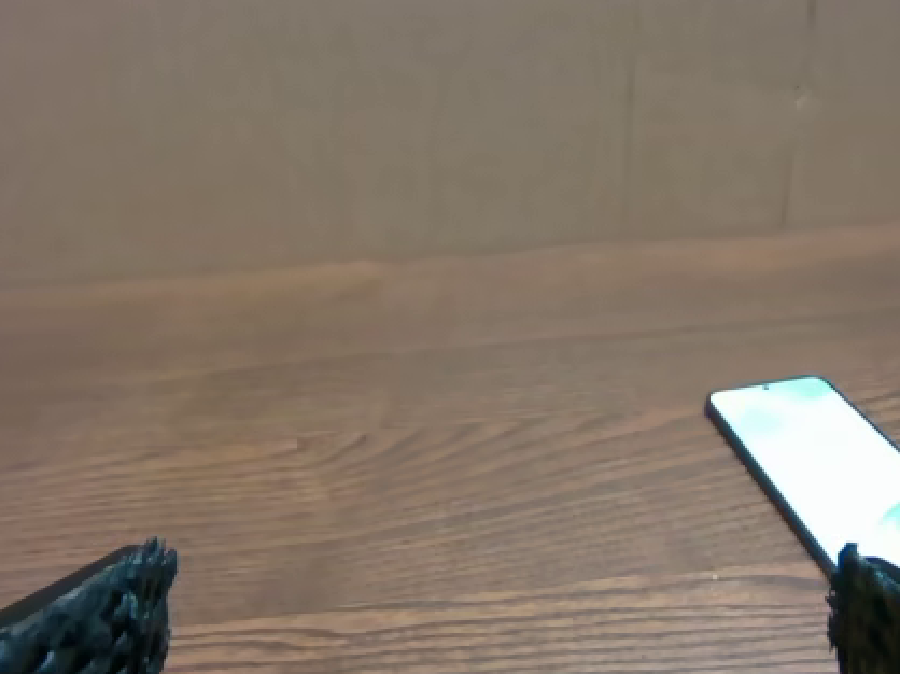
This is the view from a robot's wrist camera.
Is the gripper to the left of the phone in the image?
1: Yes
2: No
1
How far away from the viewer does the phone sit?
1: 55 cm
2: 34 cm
2
